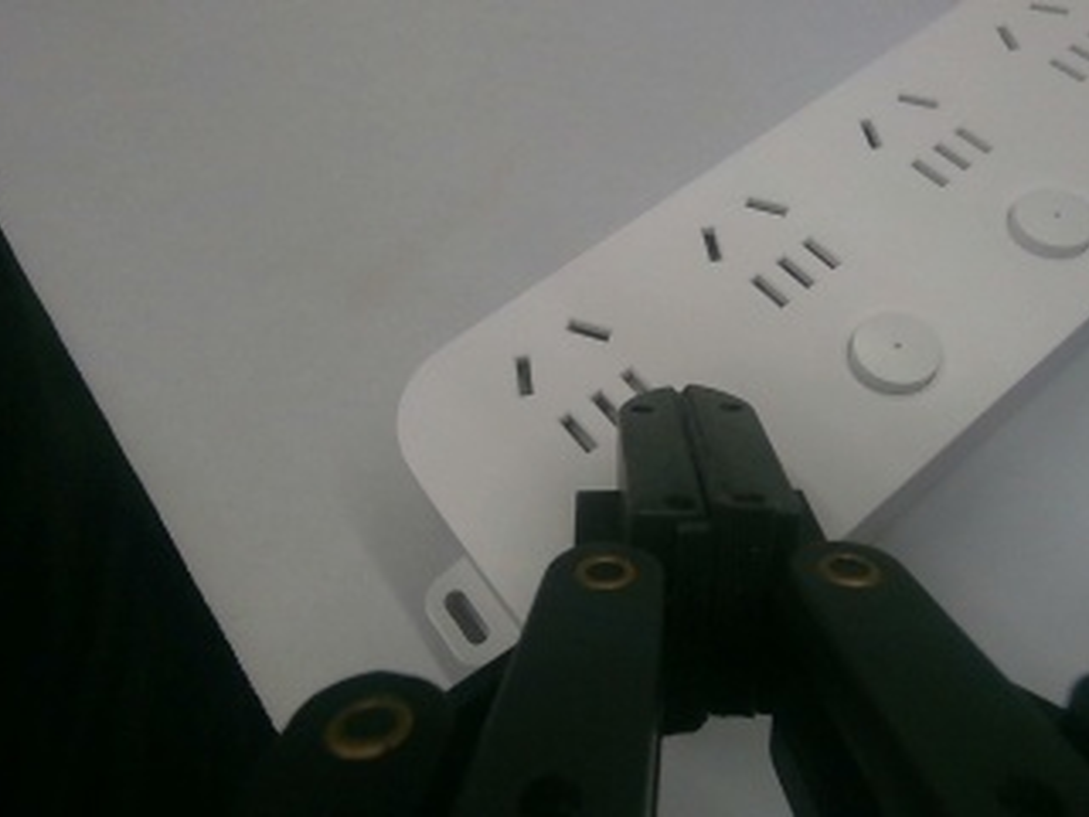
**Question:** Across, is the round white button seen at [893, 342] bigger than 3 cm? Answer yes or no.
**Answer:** No

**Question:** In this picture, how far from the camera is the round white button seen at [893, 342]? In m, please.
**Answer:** The round white button seen at [893, 342] sits about 0.121 m away.

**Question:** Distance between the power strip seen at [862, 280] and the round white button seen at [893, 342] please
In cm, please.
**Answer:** They're about 1.4 cm apart.

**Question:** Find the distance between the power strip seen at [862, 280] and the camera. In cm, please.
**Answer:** The depth is 12.8 cm.

